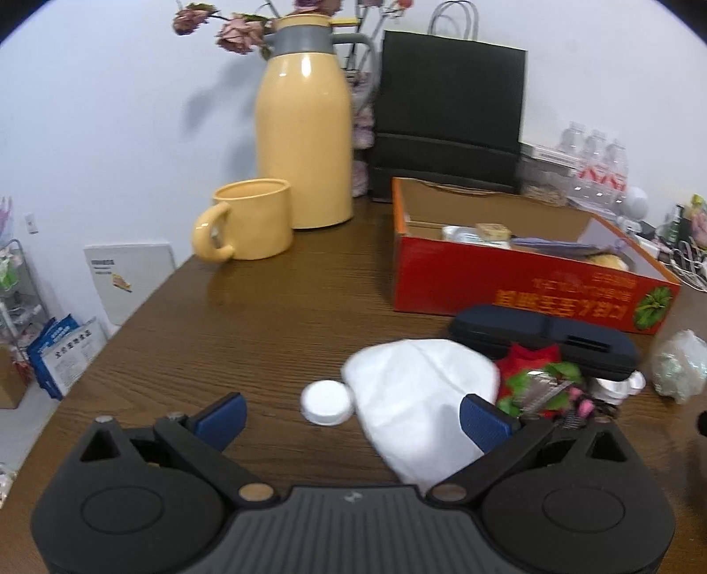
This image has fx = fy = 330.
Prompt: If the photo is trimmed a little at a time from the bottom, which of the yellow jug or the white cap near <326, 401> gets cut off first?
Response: The white cap

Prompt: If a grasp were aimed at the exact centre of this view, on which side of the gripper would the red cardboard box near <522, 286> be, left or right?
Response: Right

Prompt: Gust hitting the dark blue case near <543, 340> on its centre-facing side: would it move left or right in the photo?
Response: Right

